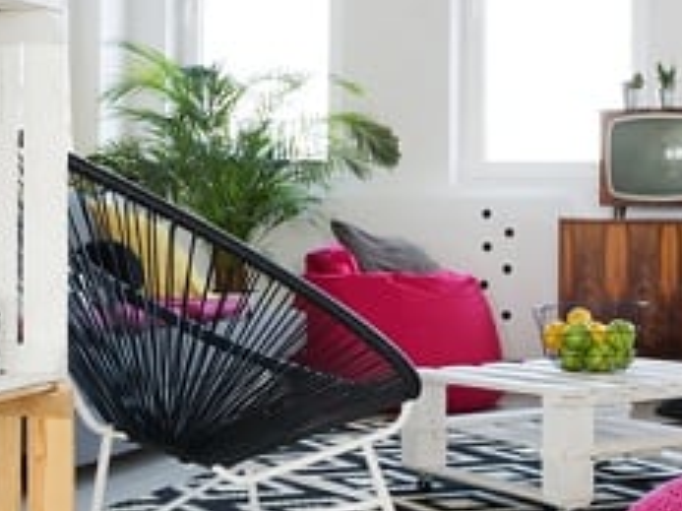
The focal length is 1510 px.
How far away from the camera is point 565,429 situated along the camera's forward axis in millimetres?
3415

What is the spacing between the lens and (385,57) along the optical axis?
6709 mm

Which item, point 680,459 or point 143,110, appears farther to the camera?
point 143,110

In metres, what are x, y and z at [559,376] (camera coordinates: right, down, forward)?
(0.54, 0.30, 3.72)

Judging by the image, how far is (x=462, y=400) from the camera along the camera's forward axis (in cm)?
549

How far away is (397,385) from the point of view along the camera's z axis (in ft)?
7.77

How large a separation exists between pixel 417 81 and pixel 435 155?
34 centimetres

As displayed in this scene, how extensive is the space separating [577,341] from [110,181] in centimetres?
190

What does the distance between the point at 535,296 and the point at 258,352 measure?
4.13m

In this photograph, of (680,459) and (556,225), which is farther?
(556,225)

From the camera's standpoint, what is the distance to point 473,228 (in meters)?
6.48

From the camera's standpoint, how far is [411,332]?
553cm

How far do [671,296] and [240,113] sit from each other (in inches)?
81.2

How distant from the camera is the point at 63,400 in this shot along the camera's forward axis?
1.96m

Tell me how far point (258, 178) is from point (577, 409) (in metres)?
2.95

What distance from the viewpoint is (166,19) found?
7005 mm

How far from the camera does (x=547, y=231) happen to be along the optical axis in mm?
6390

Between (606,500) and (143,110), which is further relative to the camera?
(143,110)

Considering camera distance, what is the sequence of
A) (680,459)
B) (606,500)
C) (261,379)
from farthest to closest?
1. (680,459)
2. (606,500)
3. (261,379)

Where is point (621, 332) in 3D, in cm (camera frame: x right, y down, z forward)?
(72, 20, 385)

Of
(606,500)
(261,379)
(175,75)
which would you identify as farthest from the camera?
(175,75)

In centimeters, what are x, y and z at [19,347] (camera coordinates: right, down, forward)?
(-42, 12, 196)

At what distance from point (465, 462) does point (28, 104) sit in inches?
98.3
